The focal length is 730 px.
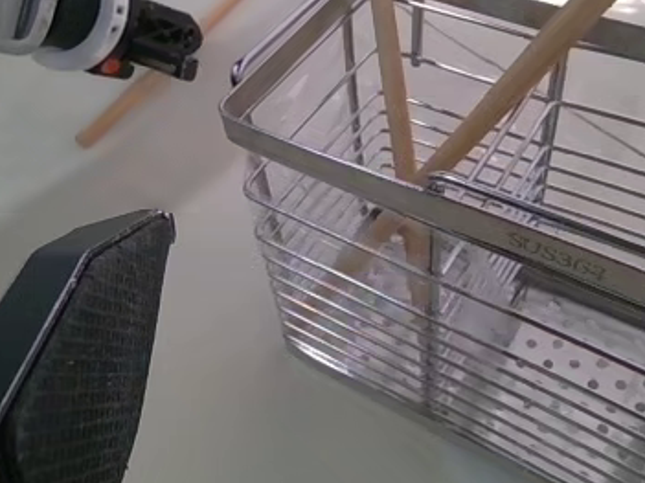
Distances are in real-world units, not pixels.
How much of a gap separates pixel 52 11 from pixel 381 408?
22.1 cm

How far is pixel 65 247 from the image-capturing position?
0.261 feet

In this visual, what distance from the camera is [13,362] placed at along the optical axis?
0.063 meters

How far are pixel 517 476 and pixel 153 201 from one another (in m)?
0.216

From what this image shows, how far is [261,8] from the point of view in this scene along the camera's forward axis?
0.479m

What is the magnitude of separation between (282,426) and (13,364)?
0.779 ft

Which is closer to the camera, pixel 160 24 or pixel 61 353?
pixel 61 353

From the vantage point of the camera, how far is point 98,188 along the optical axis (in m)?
0.383

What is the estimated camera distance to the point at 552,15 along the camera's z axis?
0.202 meters

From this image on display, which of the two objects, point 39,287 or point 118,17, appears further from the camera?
point 118,17

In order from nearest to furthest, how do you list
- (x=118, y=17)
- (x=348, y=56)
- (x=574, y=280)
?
(x=574, y=280)
(x=348, y=56)
(x=118, y=17)

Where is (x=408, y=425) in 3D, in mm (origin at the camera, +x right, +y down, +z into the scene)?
(33, 70, 287)

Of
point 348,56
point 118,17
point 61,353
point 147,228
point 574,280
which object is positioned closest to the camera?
point 61,353

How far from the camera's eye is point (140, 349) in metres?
0.090

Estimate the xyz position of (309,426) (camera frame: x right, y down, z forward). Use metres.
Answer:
(-0.005, 0.072, 0.291)

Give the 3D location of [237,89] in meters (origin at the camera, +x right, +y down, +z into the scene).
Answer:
(-0.024, -0.043, 0.203)

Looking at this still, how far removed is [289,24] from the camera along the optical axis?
0.716 feet

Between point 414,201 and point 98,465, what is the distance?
0.116 m

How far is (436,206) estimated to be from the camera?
17.4 centimetres

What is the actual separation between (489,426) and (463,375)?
0.022 m

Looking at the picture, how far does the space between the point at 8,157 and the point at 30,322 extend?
37.3 centimetres

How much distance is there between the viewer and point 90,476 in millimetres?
74

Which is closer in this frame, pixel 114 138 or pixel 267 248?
pixel 267 248
